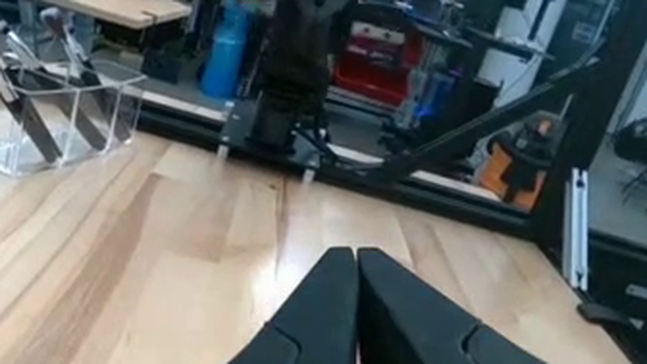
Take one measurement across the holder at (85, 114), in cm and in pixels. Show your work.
True size: about 9.9 cm
Edge pixels: (51, 64), (63, 165)
Size in the image = sqrt((63 - 51)^2 + (165 - 64)^2) = 102 px
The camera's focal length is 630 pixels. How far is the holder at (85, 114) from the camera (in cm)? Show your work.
Distance from the camera = focal length * true size / size in the image = 630 * 9.9 / 102 = 61.1 cm
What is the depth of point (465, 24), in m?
3.924
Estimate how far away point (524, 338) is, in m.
0.551
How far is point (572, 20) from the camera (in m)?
3.938
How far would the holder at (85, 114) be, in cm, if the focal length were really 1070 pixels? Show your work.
Distance from the camera = focal length * true size / size in the image = 1070 * 9.9 / 102 = 103.9 cm
